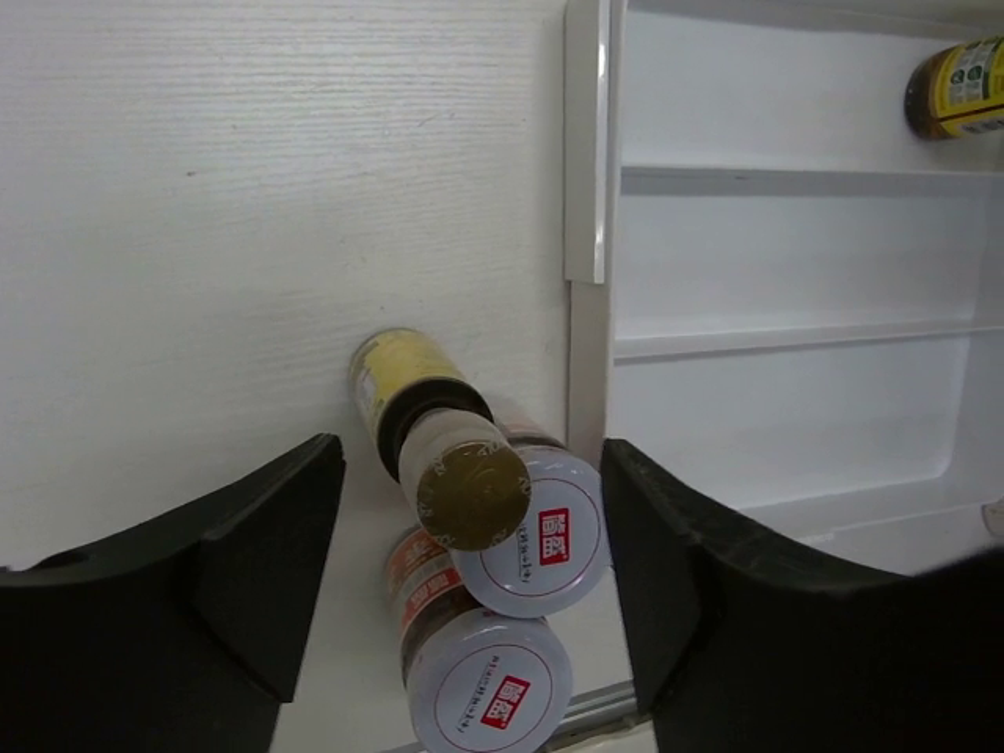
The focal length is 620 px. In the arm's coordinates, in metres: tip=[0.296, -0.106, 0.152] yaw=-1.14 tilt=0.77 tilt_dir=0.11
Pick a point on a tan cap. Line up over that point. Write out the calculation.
Tan cap: pixel (465, 482)
Spot straight below the gripper: (467, 451)
Offset right in the picture ≈ -0.004 m
Offset up in the picture ≈ -0.004 m
Picture right, in the arm's axes = (cos(yaw), sin(yaw)) = (cos(-1.14), sin(-1.14)) = (0.418, -0.909)
Picture up, in the arm's axes = (-sin(yaw), cos(yaw)) = (0.909, 0.418)
Move = offset right · picture right + offset up · picture up = -0.004 · (0.418, -0.909) + (-0.004) · (0.909, 0.418) = (-0.005, 0.002) m
Target = tip + move = (0.296, -0.106) + (-0.005, 0.002) = (0.291, -0.104) m
Distance to move = √((-0.005)² + 0.002²) = 0.005 m
Lined up already (within 0.02 m)? 0.005 < 0.02, so yes
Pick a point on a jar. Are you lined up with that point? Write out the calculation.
Jar: pixel (487, 673)
Spot straight below the gripper: (467, 451)
Offset right in the picture ≈ 0.018 m
Offset up in the picture ≈ -0.096 m
Picture right, in the arm's axes = (cos(yaw), sin(yaw)) = (cos(-1.14), sin(-1.14)) = (0.418, -0.909)
Picture up, in the arm's axes = (-sin(yaw), cos(yaw)) = (0.909, 0.418)
Move = offset right · picture right + offset up · picture up = 0.018 · (0.418, -0.909) + (-0.096) · (0.909, 0.418) = (-0.080, -0.056) m
Target = tip + move = (0.296, -0.106) + (-0.080, -0.056) = (0.216, -0.162) m
Distance to move = √((-0.080)² + (-0.056)²) = 0.098 m
Lined up (within 0.02 m)? 0.098 ≥ 0.02, so no
